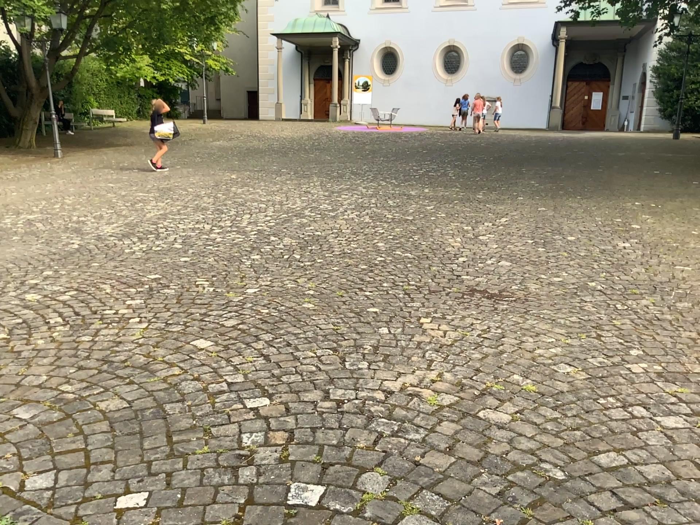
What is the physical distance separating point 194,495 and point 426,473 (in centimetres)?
71

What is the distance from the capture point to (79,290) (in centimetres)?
393

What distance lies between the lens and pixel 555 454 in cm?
197

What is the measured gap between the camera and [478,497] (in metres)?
1.70

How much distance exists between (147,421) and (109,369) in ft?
1.95

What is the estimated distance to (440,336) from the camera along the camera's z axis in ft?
10.4

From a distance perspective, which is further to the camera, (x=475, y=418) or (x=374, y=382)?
(x=374, y=382)

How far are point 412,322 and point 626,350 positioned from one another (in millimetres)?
1136

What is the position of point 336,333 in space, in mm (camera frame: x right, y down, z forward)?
(-43, 388, 3189)

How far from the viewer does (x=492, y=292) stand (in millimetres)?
4129

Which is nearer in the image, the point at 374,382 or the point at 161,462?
the point at 161,462

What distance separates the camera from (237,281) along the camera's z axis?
167 inches

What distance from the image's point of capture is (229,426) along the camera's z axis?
2.10 metres

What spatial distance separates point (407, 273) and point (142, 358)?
7.76 feet

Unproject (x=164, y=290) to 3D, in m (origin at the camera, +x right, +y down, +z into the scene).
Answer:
(-1.24, 0.19, 3.99)

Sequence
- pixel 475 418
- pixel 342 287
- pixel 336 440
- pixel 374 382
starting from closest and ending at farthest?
1. pixel 336 440
2. pixel 475 418
3. pixel 374 382
4. pixel 342 287

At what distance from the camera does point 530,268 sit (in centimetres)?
484

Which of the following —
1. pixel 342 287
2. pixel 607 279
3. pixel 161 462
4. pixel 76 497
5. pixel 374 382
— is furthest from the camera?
pixel 607 279

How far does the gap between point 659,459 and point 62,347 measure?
8.61 ft

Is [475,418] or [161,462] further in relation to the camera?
[475,418]

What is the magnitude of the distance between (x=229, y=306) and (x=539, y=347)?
1.85 metres

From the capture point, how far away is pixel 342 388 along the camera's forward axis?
8.07 ft

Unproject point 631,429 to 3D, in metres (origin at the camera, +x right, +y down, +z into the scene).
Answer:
(1.07, 0.62, 2.16)
